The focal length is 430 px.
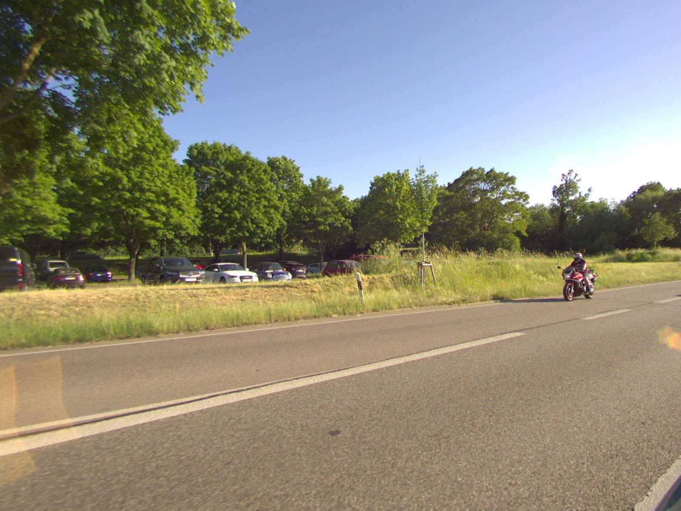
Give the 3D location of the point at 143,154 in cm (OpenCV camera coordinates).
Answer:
(-1457, -726, 3253)

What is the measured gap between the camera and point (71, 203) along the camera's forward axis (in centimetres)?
3221

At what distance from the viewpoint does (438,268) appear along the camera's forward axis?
16558mm

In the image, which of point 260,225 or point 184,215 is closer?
point 184,215

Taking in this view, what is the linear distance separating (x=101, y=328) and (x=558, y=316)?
1029 centimetres

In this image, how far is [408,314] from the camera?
11002 mm

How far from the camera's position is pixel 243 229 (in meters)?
37.4

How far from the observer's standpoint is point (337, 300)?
1183 centimetres

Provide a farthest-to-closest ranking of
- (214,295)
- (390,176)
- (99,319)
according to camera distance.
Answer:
(390,176), (214,295), (99,319)

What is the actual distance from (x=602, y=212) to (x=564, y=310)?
258 feet

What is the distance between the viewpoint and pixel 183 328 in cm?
937

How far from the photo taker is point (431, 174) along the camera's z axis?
15.6 m

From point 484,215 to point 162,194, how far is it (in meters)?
51.2

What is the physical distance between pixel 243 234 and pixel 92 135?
2635 cm

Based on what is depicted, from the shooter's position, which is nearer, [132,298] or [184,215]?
[132,298]

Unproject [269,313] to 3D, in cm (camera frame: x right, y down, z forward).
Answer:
(-171, 137, 1056)

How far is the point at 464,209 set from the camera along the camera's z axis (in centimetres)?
6856

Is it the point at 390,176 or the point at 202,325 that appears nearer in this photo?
the point at 202,325

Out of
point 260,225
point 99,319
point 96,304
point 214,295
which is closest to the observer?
point 99,319

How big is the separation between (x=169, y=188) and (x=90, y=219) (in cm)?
791

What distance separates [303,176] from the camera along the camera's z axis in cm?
6202

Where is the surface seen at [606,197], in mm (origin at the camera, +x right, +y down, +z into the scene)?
(49674, -10381, 77065)

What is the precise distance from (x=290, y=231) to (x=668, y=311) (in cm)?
3479
